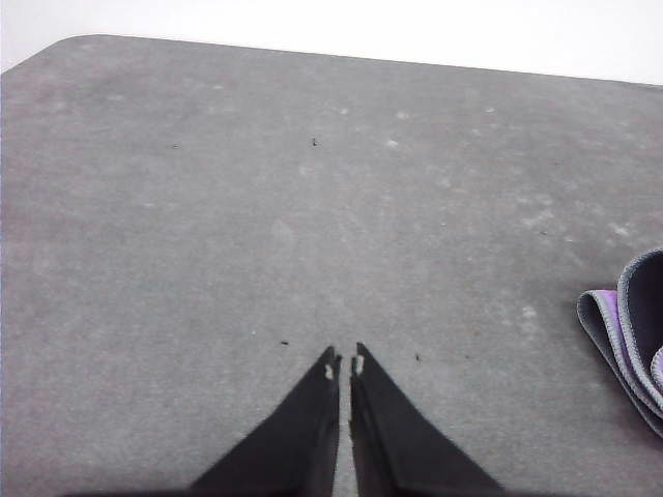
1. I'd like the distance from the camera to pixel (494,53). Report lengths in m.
0.68
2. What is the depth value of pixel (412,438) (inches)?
3
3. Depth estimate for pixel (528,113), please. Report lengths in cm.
57
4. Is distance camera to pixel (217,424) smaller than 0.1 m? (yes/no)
No
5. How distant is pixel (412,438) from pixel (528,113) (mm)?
568
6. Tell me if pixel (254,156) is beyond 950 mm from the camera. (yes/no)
No
